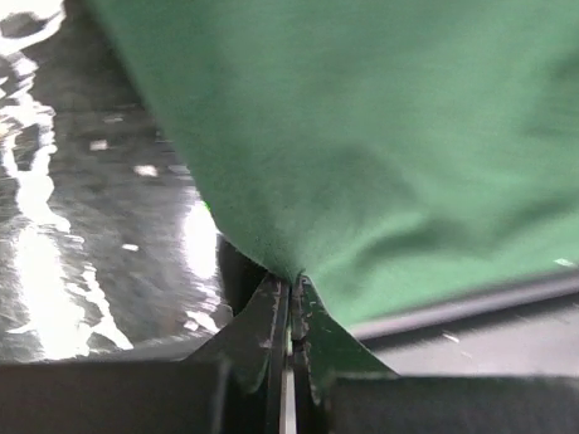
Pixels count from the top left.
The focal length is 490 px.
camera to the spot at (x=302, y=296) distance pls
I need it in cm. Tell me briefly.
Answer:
Looking through the camera, the spot at (x=302, y=296) is about 12 cm away.
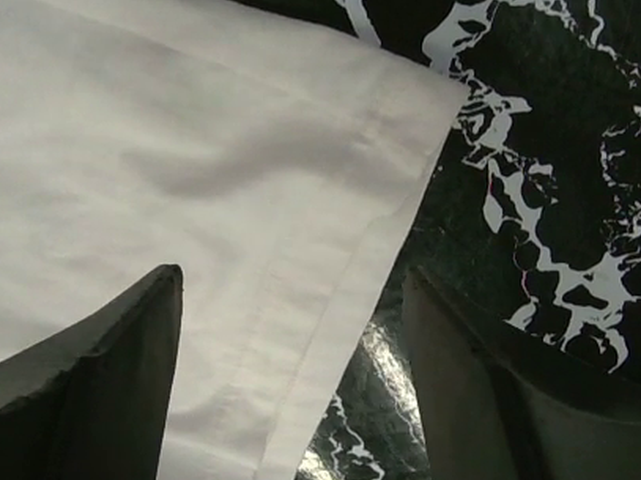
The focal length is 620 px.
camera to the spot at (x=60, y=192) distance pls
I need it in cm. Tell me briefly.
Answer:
Looking through the camera, the spot at (x=60, y=192) is about 23 cm away.
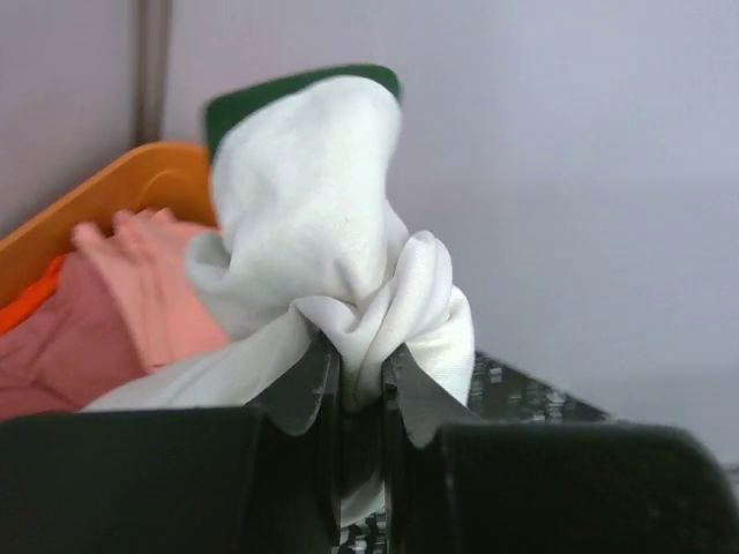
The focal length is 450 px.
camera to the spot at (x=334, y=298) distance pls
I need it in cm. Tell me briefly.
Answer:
Looking through the camera, the spot at (x=334, y=298) is about 13 cm away.
